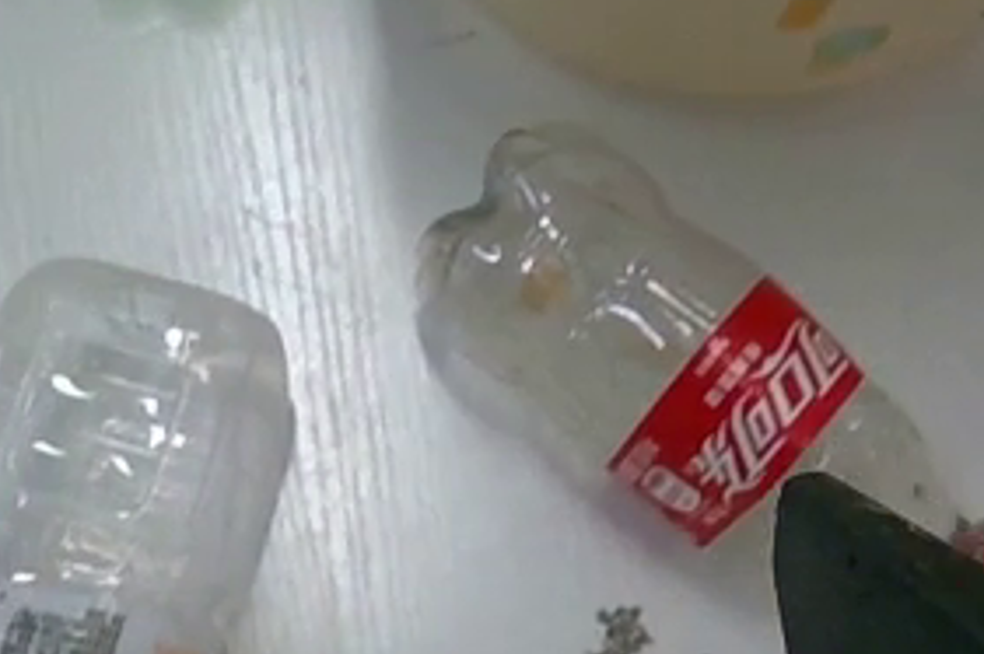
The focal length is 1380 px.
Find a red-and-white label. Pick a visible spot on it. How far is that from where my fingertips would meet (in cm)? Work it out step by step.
Where the fingertips would meet: pixel (372, 502), depth ~ 14.9 cm
Red-and-white label: pixel (765, 386), depth ~ 29.4 cm
Ahead = object depth - fingertip depth = 29.4 - 14.9 = 14.5 cm
Right of the fingertips ~ 7.8 cm
Down from the fingertips ~ -0.6 cm
Total distance = sqrt(ahead**2 + right**2 + down**2) = sqrt(14.5**2 + 7.8**2 + (-0.6)**2) = 16.5 cm
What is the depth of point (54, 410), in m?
0.33
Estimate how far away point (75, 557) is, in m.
0.29
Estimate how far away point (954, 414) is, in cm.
35.7
